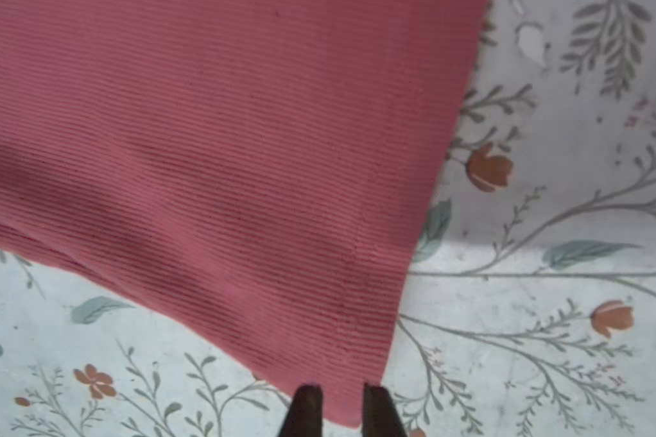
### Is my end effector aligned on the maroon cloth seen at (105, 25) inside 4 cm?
No.

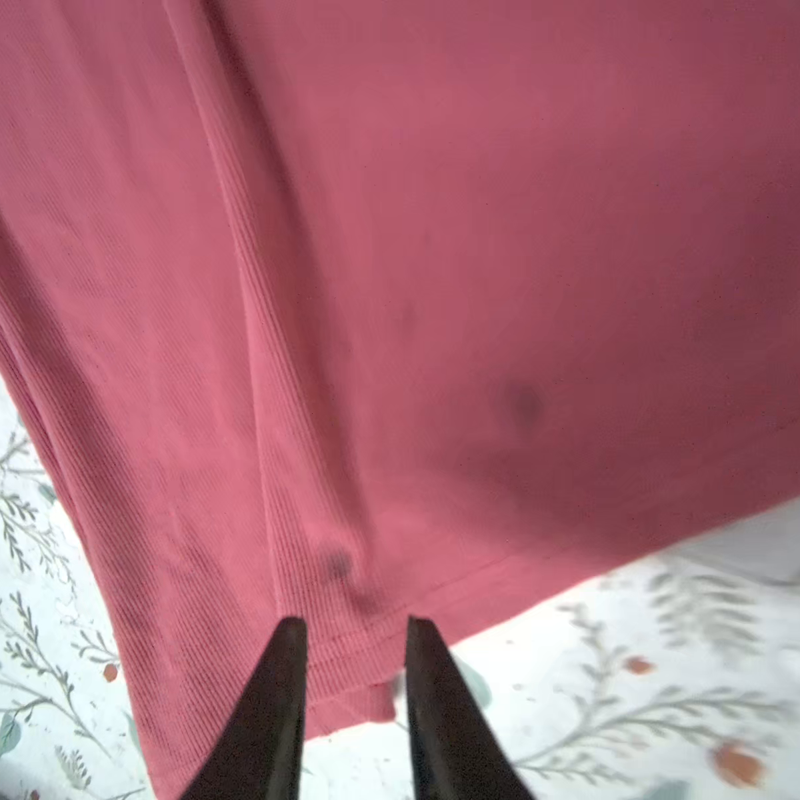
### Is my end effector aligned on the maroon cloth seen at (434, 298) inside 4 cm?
No.

